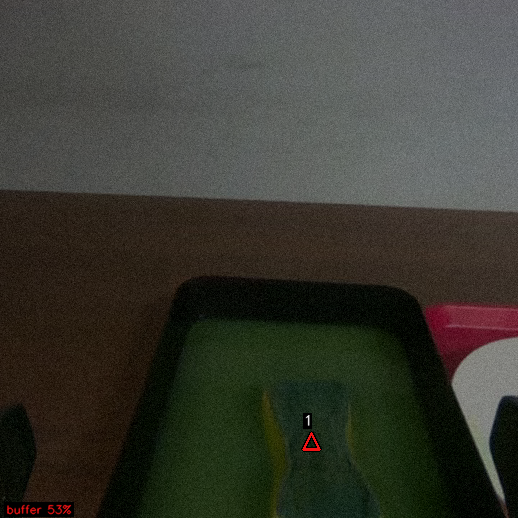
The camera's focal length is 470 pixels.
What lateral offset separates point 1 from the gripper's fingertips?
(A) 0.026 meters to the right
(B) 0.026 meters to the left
A
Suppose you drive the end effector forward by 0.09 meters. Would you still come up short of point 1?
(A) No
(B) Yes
B
